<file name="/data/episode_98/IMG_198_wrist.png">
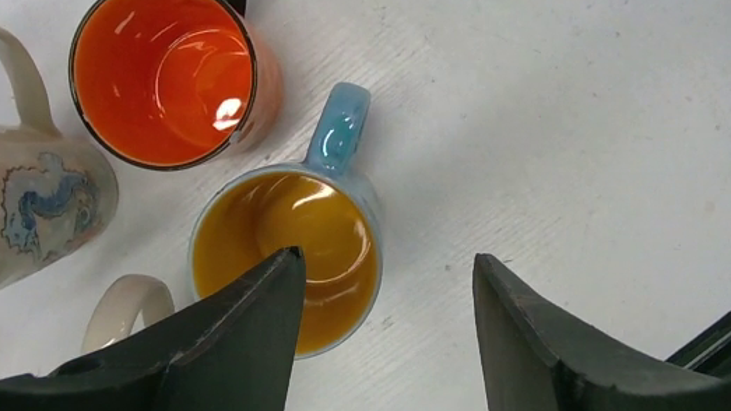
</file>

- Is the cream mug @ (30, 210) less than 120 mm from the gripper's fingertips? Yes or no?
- no
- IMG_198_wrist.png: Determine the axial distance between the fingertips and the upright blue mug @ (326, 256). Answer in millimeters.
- 110 mm.
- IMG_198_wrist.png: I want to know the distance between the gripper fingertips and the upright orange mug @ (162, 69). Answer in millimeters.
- 241 mm from the fingertips.
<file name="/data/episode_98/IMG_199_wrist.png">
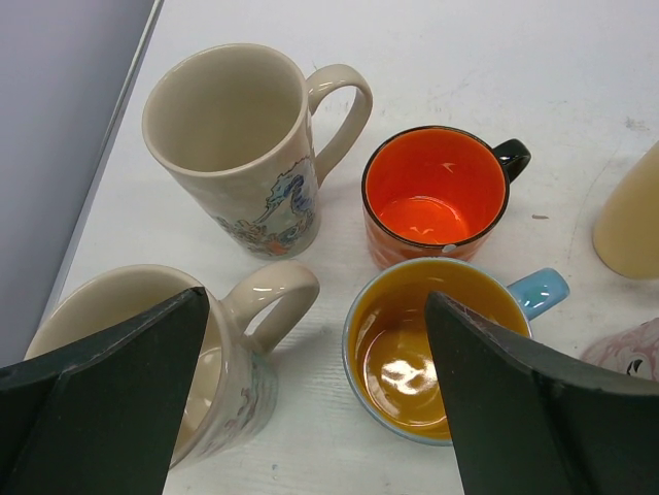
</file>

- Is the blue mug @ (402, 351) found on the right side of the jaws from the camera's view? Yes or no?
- yes
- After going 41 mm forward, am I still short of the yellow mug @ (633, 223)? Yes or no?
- yes
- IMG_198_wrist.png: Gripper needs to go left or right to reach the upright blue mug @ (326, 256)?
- Left!
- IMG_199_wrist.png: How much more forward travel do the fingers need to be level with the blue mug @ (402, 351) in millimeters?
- It's 46 mm.
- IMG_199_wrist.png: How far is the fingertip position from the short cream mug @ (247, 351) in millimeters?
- Something like 71 mm.
